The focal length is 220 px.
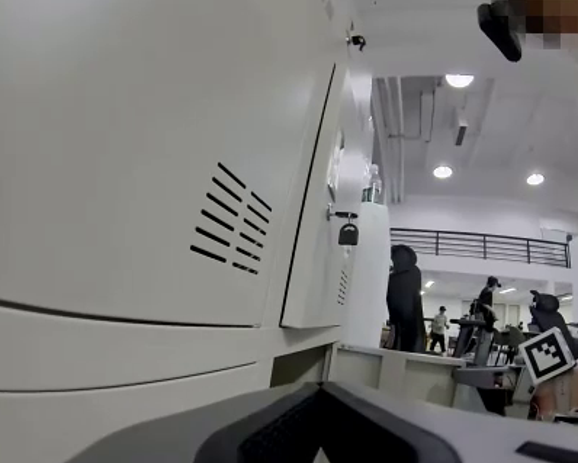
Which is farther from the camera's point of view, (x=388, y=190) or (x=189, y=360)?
(x=388, y=190)

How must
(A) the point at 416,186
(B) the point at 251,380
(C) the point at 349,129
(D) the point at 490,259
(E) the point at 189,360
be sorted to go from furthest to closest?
(A) the point at 416,186 > (D) the point at 490,259 > (C) the point at 349,129 > (B) the point at 251,380 > (E) the point at 189,360

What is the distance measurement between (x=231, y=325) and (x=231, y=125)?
5.61 inches

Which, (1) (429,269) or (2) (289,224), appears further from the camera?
(1) (429,269)

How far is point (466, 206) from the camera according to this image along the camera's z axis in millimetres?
5487

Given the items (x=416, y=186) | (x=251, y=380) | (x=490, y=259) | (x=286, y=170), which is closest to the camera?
(x=251, y=380)

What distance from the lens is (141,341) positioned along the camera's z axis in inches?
3.57

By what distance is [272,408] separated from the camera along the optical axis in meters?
0.072

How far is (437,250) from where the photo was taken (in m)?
5.582

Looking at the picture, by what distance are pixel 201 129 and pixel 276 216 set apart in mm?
99

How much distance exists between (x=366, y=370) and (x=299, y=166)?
39.4cm

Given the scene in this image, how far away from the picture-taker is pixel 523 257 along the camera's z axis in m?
4.152

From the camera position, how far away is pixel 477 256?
4.930 meters

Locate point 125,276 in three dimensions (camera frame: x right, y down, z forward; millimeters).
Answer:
(-75, 18, 89)

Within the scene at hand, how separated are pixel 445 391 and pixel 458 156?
6456 mm

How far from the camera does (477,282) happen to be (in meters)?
4.767

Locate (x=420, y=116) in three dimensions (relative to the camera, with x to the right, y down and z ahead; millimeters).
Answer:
(2879, -2744, 4315)

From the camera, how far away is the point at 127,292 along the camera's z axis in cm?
8.9

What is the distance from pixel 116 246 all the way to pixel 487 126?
6237mm

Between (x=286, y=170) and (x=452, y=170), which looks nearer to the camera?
(x=286, y=170)

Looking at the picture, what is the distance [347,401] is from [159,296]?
105 millimetres

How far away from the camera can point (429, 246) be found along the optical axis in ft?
18.973

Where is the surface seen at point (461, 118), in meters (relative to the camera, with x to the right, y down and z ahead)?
(3.579, -2.633, 3.751)
